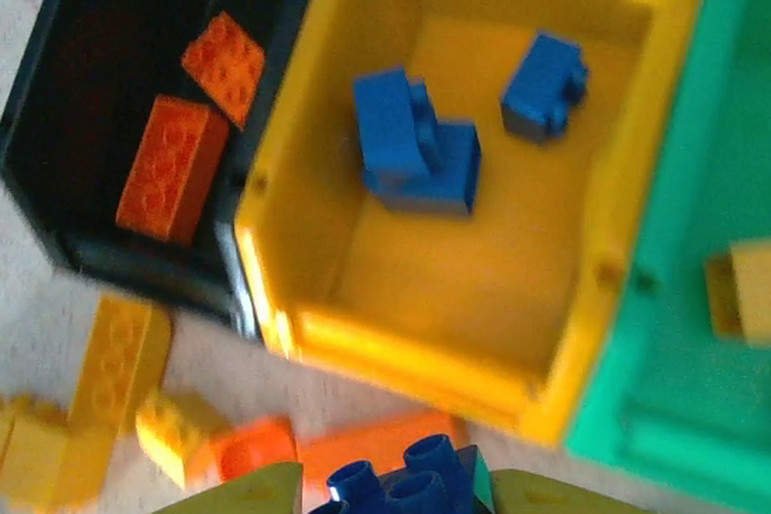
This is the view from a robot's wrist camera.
Any idea how wide the orange brick located at column 164, row 195 is? Reply in plain English.
Answer:
Around 3.8 centimetres, I'd say.
For this image, determine the depth of the yellow container located at column 479, row 315. Reply in plain English.
Answer:
23.4 centimetres.
Sanity check: how long is the orange brick located at column 164, row 195 really? Reply in plain English.
Answer:
Somewhere around 6.6 centimetres.
which is nearer, the orange brick located at column 164, row 195 or the blue lego located at column 548, row 85
Reply in plain English.
Answer:
The blue lego, I think.
In the real world, how wide is the blue lego located at column 548, row 85? Reply in plain English.
Answer:
Just about 2.6 centimetres.
